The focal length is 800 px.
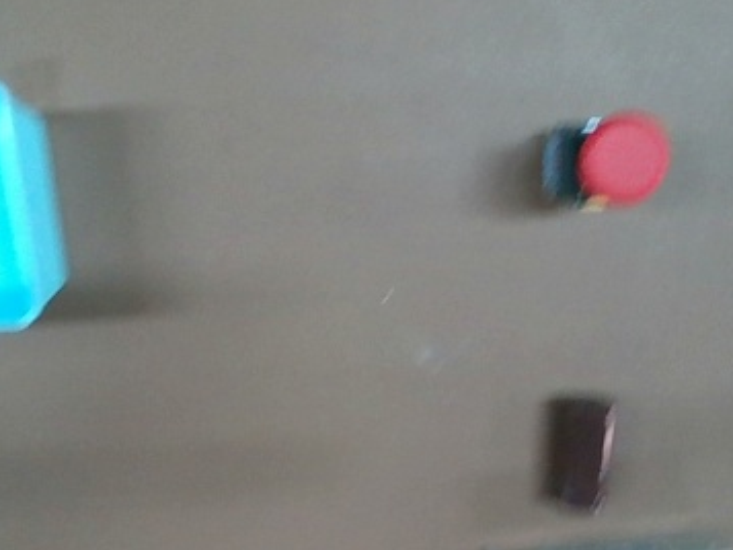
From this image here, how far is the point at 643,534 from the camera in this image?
46.6 cm

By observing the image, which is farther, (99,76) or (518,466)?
(518,466)

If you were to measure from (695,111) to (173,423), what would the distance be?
325 millimetres

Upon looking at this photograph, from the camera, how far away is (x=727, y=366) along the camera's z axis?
1.504 ft

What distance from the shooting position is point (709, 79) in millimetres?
439

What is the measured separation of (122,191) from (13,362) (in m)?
0.114

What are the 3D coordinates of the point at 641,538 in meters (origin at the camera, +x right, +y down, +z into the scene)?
(0.161, 0.155, 0.466)

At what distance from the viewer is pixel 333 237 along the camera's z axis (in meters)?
0.432

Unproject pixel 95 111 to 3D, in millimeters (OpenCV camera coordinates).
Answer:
(-141, -84, 414)

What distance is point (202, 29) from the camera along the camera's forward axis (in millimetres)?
414

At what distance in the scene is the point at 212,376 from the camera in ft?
1.427

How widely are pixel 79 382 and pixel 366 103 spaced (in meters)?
0.217

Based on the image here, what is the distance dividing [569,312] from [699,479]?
0.128m

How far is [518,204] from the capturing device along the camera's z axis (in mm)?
438

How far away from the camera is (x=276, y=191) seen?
427mm

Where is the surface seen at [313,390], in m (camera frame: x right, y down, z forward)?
(-0.030, 0.065, 0.441)

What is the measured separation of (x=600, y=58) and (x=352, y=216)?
5.90 inches

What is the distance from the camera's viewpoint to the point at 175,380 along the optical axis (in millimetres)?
434

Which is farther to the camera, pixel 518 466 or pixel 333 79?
pixel 518 466

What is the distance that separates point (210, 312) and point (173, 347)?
2.9 cm

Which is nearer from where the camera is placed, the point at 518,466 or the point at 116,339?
the point at 116,339
